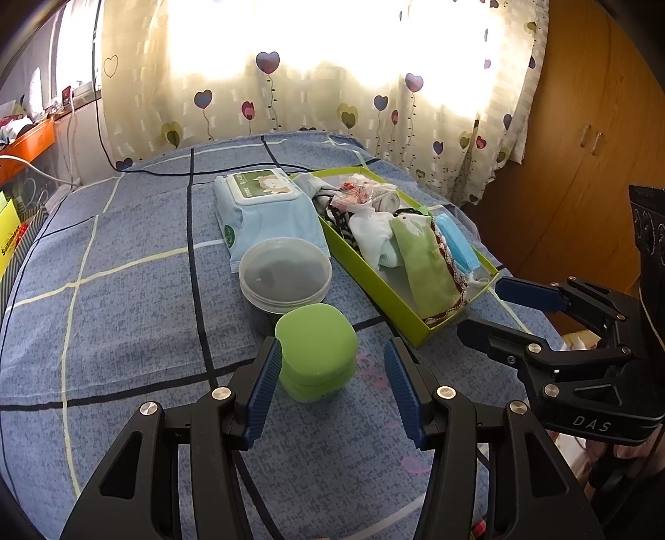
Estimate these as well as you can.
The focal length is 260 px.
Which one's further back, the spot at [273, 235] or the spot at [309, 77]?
the spot at [309, 77]
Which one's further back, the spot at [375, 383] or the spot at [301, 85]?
the spot at [301, 85]
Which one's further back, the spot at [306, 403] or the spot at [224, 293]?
the spot at [224, 293]
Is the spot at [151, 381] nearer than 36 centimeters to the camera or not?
yes
